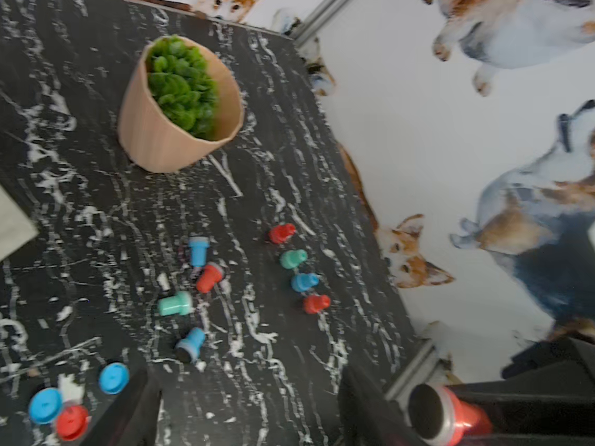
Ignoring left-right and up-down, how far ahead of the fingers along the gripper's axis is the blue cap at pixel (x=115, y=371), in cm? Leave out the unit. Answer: 18.2
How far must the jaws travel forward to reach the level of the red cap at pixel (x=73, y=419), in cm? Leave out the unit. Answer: 14.0
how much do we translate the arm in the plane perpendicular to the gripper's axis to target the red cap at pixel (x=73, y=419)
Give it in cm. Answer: 16.8 to the left and 24.4 down
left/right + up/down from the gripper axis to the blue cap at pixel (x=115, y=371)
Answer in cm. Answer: 14.3 to the left and 23.7 down
